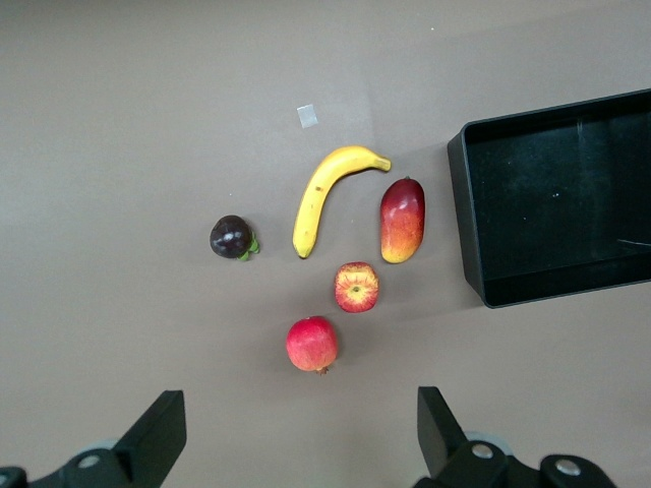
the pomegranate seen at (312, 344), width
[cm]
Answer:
About 8 centimeters across.
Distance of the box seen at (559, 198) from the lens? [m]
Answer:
About 0.59 meters from the camera.
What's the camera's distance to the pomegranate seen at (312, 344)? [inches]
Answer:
Its depth is about 22 inches.
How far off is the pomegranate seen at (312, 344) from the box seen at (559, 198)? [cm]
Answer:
43 centimeters or so.
